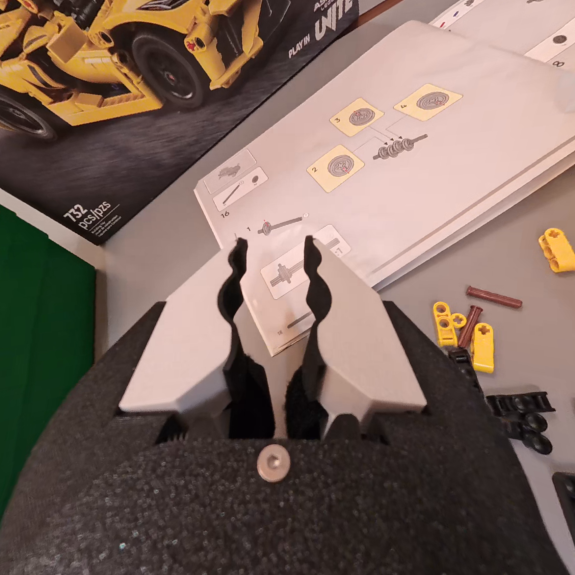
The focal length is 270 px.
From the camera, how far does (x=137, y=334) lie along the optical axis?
0.080m

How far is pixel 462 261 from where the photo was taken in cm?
16.4

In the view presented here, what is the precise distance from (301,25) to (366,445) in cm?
35.7

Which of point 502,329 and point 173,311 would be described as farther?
point 502,329

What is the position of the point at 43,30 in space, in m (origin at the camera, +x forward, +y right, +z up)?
(0.165, -0.162, 0.170)

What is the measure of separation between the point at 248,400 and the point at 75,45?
0.889 feet

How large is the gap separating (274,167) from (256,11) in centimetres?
13.9

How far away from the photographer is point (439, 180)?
17.5cm

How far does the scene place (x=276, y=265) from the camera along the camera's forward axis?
20.0 centimetres

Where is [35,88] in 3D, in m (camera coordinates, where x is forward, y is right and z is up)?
(0.179, -0.179, 0.142)

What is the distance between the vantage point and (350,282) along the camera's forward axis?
105 mm

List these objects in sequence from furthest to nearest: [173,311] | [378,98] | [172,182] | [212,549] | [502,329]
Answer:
[172,182] > [378,98] > [502,329] > [173,311] > [212,549]

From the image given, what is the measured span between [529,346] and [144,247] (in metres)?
0.292

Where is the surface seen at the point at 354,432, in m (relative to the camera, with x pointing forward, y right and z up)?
(0.060, 0.014, -0.030)

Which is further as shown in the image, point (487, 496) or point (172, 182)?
point (172, 182)

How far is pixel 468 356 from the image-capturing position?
138 mm

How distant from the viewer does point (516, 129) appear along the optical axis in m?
0.167

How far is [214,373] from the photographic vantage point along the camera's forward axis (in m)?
0.070

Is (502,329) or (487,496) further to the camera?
(502,329)

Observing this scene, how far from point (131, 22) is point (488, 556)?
12.27 inches

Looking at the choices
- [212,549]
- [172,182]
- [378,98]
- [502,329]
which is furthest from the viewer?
[172,182]

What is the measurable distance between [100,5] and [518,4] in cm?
32.6

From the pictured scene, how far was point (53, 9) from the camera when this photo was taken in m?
0.162
